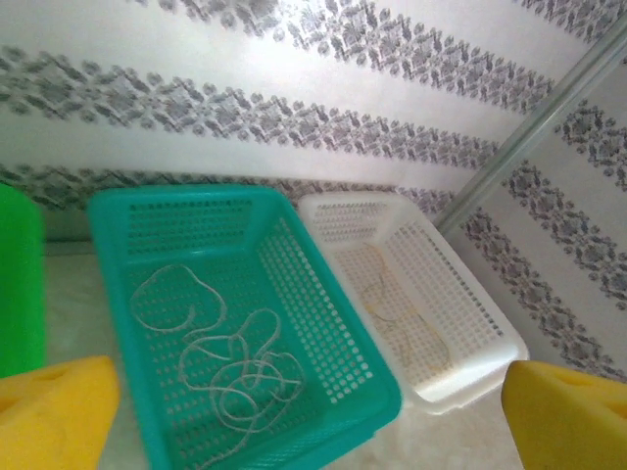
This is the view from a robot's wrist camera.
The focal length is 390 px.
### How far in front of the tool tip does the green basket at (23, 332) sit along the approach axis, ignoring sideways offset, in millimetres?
179

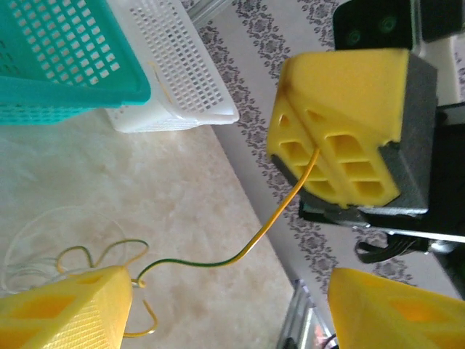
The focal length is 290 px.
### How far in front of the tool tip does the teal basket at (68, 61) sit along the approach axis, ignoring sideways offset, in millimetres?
250

